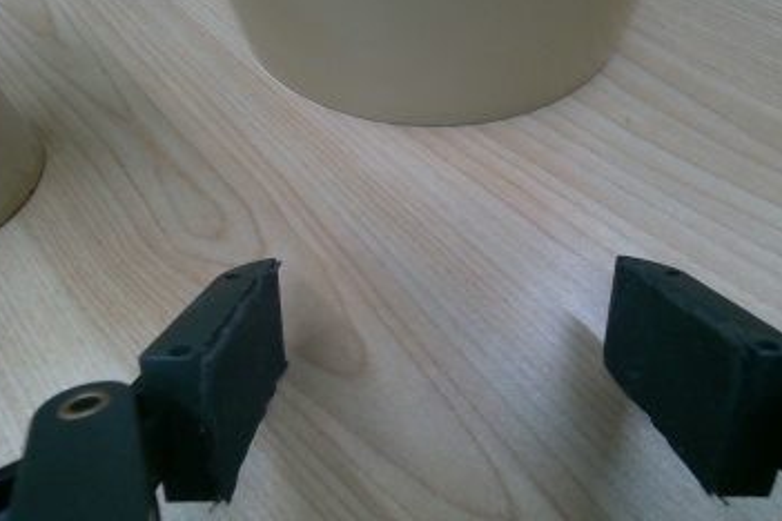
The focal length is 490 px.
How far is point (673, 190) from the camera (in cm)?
12.6
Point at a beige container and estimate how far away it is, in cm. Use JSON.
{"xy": [402, 54], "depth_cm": 11.9}
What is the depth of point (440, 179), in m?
0.128
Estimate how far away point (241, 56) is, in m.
0.154
